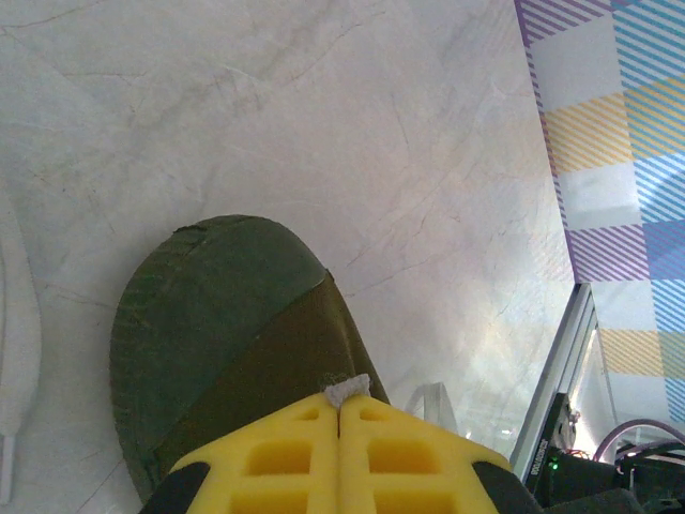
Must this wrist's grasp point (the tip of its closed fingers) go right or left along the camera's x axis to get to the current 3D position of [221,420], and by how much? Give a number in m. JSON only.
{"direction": "left", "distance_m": 0.036}

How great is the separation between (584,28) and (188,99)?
20.33 inches

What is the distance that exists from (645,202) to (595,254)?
0.316 ft

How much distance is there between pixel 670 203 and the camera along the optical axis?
52.1 centimetres

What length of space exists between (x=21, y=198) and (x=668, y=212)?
0.655m

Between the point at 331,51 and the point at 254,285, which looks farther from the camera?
the point at 331,51

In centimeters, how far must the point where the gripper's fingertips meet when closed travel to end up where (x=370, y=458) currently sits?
2.4

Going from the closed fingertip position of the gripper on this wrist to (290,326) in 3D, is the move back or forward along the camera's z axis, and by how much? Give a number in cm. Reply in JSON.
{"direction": "forward", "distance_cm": 4.4}

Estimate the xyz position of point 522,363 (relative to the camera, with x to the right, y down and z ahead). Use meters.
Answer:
(0.184, 0.104, 0.412)

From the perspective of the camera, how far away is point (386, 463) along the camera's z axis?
0.073 m

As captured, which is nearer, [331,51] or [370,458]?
[370,458]

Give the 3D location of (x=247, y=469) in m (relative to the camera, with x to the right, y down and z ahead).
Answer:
(-0.014, 0.034, 0.066)

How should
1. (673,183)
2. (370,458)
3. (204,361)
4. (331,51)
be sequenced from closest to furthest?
(370,458), (204,361), (331,51), (673,183)

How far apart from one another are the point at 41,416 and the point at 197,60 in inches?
5.45

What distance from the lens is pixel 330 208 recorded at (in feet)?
0.727

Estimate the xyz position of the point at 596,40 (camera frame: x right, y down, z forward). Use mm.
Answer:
(303, -254, 484)

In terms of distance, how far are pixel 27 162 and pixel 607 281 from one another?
693 millimetres

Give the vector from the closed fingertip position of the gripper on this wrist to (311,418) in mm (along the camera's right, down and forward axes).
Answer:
(-5, -4, -12)

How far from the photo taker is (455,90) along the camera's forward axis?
33.6 centimetres

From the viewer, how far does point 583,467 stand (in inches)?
15.49

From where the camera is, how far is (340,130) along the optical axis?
0.231 metres

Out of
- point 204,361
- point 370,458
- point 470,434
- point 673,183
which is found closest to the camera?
point 370,458

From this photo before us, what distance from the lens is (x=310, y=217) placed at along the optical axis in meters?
0.211

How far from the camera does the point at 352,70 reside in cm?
24.1

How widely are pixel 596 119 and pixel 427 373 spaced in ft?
1.433

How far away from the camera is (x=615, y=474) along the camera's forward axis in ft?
1.231
